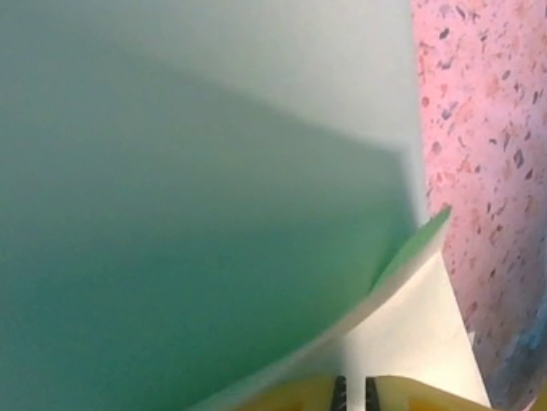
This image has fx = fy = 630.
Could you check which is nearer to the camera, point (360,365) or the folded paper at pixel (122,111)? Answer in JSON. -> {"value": "folded paper at pixel (122,111)"}
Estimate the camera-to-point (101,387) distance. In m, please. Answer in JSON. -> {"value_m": 0.069}
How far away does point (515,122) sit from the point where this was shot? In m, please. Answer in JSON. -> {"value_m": 0.116}
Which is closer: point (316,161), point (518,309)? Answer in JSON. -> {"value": "point (316,161)"}
